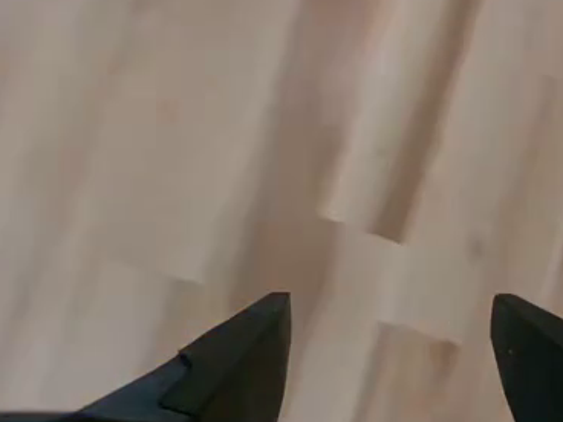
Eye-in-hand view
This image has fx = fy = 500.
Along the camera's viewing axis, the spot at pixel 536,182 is 9.7 inches out.
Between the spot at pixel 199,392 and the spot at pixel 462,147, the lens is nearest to the spot at pixel 199,392.
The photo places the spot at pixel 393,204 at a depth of 9.4 inches.
